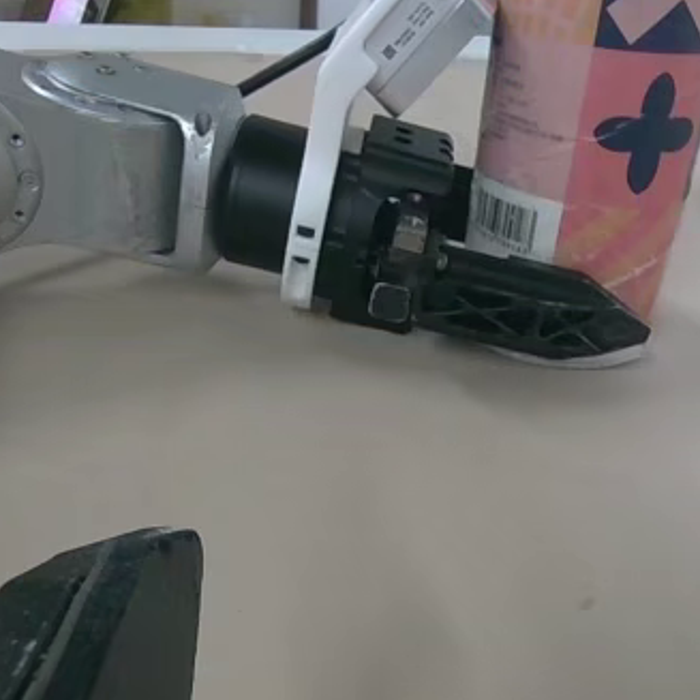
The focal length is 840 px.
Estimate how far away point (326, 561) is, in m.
0.191
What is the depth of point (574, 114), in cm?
23.0
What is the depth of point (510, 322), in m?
0.260
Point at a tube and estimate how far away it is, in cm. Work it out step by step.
Position in the image: (606, 110)
Endpoints: (487, 89), (699, 142)
Size in pixels = √((699 − 487)² + (142 − 89)²) = 219 px
Physical size ≈ 6.2 cm
Depth = focal length × physical size ÷ size in pixels = 840 × 6.2 ÷ 219 = 23.8 cm
